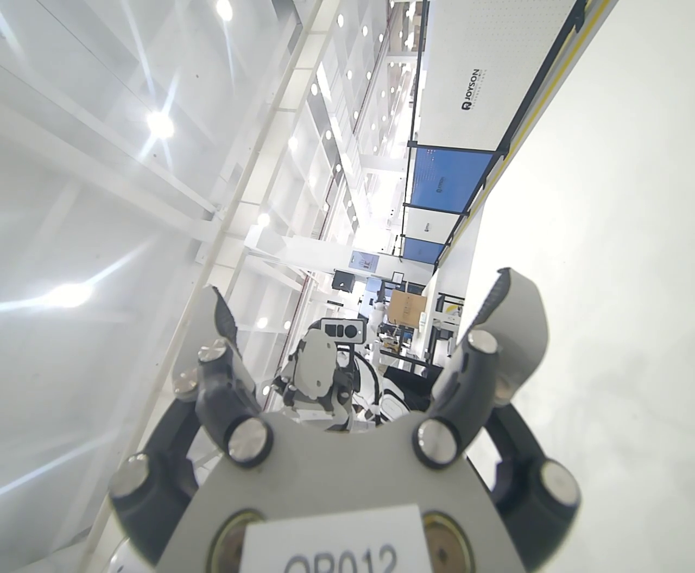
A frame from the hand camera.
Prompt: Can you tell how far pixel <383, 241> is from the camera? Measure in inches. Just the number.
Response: 305.3

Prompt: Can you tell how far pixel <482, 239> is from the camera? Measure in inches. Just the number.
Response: 24.4

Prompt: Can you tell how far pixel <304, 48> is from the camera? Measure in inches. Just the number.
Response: 243.1

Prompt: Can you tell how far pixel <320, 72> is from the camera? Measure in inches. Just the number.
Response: 252.9

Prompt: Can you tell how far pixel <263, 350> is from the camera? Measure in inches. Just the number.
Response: 297.5

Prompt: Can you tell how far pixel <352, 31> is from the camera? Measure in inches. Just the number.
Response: 274.2

